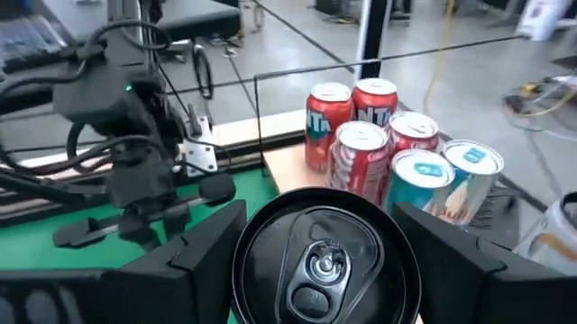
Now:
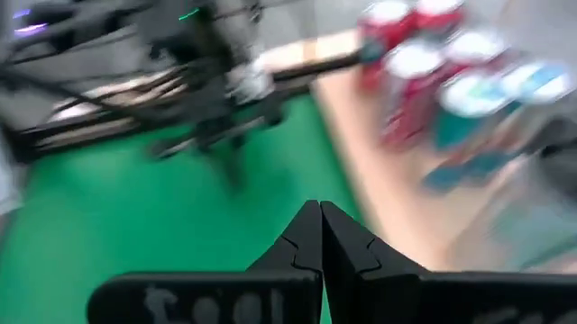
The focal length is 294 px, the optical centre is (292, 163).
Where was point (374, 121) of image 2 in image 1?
hidden
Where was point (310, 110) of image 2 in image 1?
[263, 183]
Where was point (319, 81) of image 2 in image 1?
[269, 154]
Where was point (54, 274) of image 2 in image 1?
out of view
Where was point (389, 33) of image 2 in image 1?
[332, 114]
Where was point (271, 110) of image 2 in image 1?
[219, 186]
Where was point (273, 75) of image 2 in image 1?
[225, 147]
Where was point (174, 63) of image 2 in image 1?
[109, 135]
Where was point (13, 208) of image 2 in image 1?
out of view
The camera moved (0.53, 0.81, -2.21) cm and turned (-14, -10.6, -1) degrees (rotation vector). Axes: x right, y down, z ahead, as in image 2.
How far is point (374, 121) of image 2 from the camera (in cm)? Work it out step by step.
In image 1: hidden, so can't triangulate
Estimated depth ≈ 42.6 cm
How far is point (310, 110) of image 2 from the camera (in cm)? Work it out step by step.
In image 1: (263, 183)
Lens distortion: small
With the camera's turn undone = (263, 183) rotated by (14, 10.6, 1) degrees = (318, 110)
Parallax in x = 318 - 310 = 8 px, too small to triangulate
Estimated depth ≈ 52.1 cm
